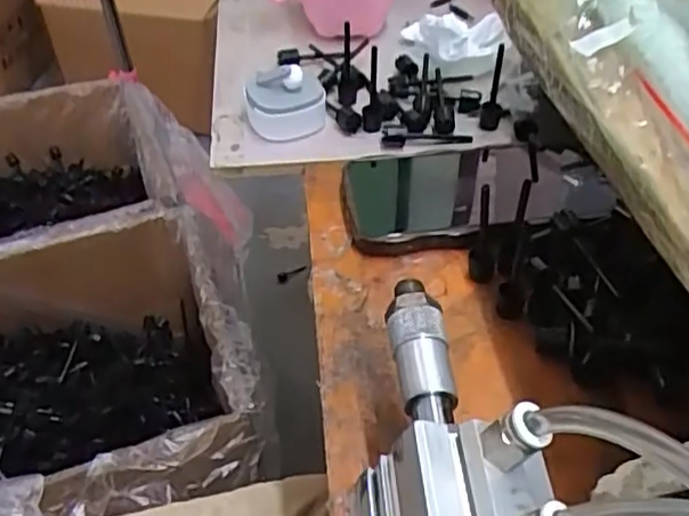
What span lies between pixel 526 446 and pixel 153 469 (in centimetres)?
46.6

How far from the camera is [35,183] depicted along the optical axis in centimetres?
101.7

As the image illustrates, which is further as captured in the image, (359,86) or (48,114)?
(48,114)

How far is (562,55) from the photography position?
0.300 m

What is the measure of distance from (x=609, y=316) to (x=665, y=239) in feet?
0.485

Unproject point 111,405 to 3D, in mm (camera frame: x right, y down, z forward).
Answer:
(-275, 174, 824)

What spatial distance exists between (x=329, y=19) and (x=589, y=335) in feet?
1.610

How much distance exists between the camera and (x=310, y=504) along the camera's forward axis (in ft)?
1.600

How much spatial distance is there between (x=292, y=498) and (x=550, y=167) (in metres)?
0.304

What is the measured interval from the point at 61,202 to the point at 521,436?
2.960 feet

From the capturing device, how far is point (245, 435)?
63.7 centimetres

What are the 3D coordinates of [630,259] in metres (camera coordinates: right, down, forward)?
(0.156, 0.001, 0.382)

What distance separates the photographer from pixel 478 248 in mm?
393

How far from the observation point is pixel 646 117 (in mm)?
261

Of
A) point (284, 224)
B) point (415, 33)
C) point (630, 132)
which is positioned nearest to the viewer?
point (630, 132)

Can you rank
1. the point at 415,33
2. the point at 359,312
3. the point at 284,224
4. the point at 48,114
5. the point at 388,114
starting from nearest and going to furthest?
the point at 359,312, the point at 388,114, the point at 415,33, the point at 48,114, the point at 284,224

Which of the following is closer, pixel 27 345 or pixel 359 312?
pixel 359 312

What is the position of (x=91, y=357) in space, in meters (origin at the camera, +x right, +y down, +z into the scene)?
(-0.309, 0.122, 0.856)

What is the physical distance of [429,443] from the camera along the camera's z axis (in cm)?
22.3

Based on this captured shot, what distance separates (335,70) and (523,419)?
0.377 m

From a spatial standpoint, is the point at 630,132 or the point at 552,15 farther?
the point at 552,15

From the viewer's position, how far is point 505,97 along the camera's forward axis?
50.9 centimetres

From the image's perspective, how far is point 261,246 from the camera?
1.446 m
